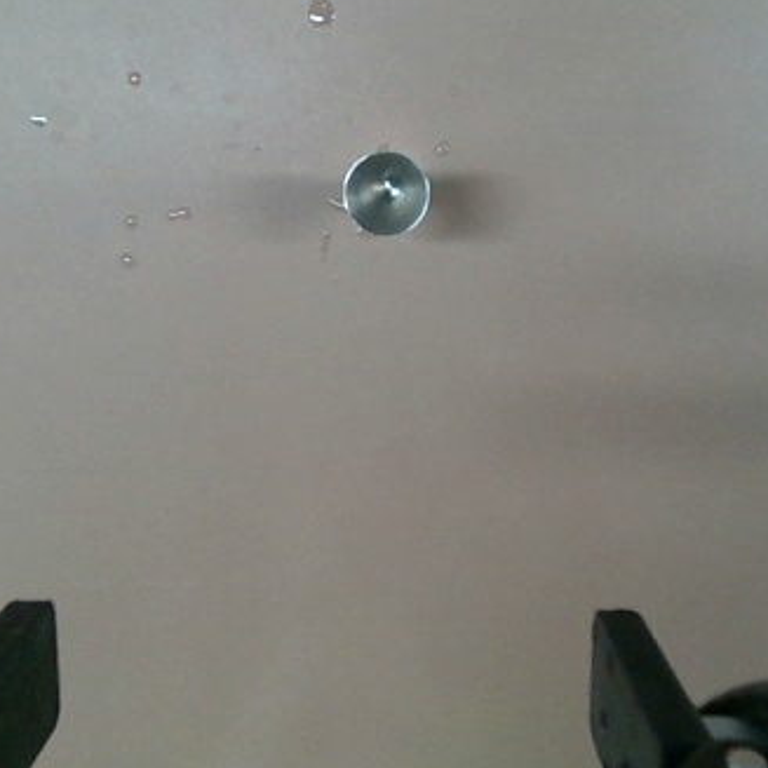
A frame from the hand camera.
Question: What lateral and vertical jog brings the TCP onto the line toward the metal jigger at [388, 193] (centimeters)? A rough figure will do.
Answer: Right 1cm, then up 10cm

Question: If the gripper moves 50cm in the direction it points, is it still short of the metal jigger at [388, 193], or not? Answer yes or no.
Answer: No

